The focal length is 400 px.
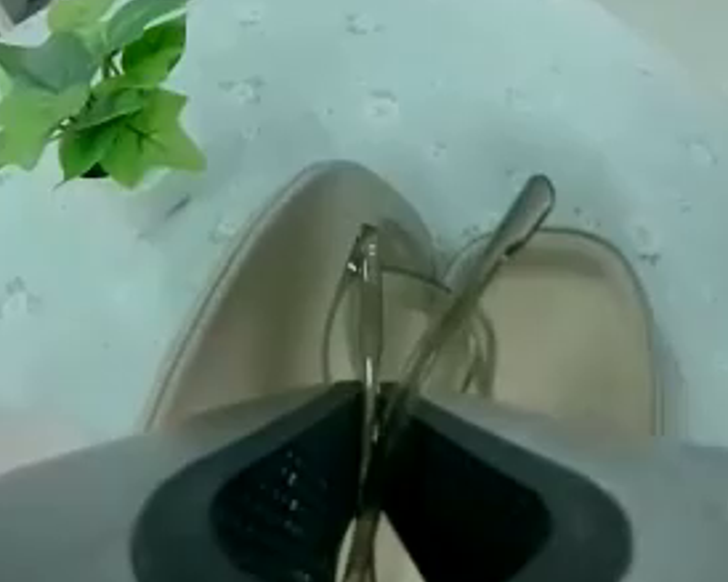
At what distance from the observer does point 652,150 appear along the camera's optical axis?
0.19 metres

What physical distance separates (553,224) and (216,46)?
221 millimetres

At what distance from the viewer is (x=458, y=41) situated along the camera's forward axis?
211 mm

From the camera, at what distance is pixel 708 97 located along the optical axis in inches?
7.96

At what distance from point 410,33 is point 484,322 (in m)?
0.18

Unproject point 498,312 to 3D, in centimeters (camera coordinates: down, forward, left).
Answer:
(1.0, 16.3, -5.4)

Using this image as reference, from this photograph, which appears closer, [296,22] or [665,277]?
[665,277]

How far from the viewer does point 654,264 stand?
0.17 m

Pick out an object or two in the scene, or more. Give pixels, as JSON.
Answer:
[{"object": "glasses", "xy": [460, 296]}]

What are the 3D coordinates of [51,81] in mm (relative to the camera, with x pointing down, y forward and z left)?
(-65, 103, 108)

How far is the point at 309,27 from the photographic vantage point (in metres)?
0.21

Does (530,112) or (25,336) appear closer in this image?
(25,336)

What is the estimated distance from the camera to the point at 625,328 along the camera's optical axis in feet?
0.51

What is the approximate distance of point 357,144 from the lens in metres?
0.19

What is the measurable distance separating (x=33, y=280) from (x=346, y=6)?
247 millimetres

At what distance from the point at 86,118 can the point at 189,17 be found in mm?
185

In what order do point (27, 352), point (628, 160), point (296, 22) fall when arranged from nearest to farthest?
point (27, 352) → point (628, 160) → point (296, 22)

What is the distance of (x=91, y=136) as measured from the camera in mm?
103
